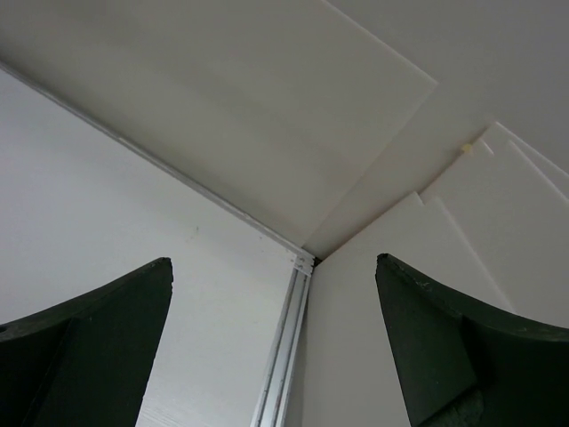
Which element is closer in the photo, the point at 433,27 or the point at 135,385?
the point at 135,385

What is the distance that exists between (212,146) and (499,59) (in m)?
0.654

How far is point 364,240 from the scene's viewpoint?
88.3 cm

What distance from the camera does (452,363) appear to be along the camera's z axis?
0.080 m

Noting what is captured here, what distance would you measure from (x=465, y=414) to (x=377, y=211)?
2.812 feet

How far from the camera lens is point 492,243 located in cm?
55.8

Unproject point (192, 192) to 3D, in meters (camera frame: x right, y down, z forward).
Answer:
(-0.241, -0.060, 0.905)

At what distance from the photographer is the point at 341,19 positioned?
68.2 cm

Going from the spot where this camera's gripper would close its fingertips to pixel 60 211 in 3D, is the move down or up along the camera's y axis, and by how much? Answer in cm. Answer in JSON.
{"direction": "up", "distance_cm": 2.8}

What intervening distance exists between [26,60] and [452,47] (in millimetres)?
998

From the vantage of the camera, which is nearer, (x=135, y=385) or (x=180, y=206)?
(x=135, y=385)

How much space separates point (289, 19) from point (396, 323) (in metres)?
0.726

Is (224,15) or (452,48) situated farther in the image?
(224,15)

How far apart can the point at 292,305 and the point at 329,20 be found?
2.045ft

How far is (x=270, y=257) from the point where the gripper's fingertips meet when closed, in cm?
75.9

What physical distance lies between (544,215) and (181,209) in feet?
2.336

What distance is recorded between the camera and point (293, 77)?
763 millimetres

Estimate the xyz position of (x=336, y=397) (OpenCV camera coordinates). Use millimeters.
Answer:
(86, 311, 600)

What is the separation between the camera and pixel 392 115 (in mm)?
765

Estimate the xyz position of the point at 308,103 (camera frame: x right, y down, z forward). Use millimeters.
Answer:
(49, -253, 789)

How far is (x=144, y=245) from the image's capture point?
28.28 inches

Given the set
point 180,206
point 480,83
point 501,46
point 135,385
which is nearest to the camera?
point 135,385

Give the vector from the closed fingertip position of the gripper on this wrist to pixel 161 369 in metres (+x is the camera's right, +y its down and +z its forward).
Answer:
(-0.202, 0.235, 0.429)

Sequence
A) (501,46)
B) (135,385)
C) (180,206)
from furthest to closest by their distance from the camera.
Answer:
(180,206), (501,46), (135,385)

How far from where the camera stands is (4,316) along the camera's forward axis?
507 millimetres

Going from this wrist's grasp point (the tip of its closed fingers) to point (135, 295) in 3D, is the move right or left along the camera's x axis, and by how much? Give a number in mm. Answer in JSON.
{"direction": "left", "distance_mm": 43}

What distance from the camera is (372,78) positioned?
0.732m
